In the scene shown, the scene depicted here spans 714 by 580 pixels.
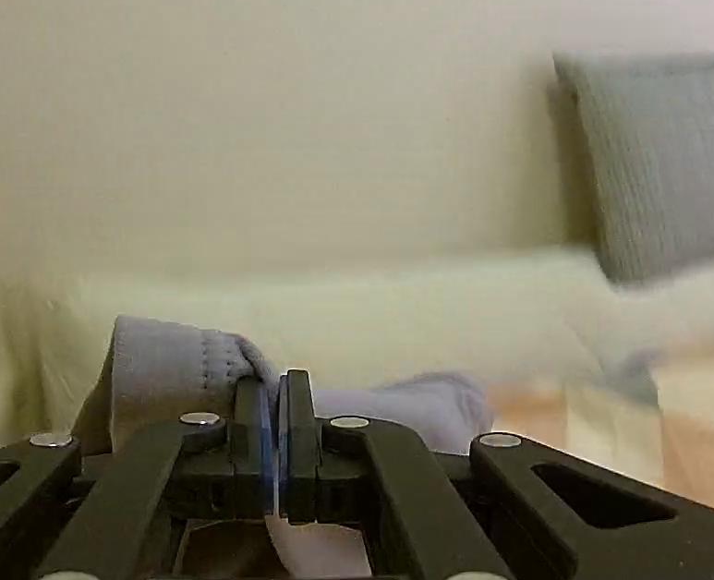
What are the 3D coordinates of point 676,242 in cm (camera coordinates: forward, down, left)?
(108.5, -7.2, -54.1)

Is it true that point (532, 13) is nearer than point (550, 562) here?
No

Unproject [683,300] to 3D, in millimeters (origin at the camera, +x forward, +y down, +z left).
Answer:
(1094, 25, -558)

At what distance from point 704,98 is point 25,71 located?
1.17 metres

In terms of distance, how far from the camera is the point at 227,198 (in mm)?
1033

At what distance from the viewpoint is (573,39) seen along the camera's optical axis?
1150 mm

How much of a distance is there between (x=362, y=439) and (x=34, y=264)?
99.7 centimetres

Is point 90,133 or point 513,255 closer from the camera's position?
point 90,133

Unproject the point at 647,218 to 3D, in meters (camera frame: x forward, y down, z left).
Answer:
(1.074, -0.111, -0.482)

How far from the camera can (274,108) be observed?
1032mm

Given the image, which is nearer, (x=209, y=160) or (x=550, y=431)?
(x=550, y=431)

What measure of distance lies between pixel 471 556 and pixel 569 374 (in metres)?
1.00

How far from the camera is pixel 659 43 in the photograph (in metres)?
1.20

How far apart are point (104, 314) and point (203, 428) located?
844mm

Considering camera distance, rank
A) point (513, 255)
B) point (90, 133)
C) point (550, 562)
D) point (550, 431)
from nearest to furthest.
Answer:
point (550, 562) → point (550, 431) → point (90, 133) → point (513, 255)

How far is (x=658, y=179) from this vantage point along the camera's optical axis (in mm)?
1078

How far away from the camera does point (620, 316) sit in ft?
3.47

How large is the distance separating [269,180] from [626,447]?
64.2 centimetres

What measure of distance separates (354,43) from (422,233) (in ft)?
1.06

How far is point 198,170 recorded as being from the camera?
1015 millimetres

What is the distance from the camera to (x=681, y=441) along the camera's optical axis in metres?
0.70

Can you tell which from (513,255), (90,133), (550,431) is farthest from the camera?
(513,255)

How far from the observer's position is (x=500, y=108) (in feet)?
3.71
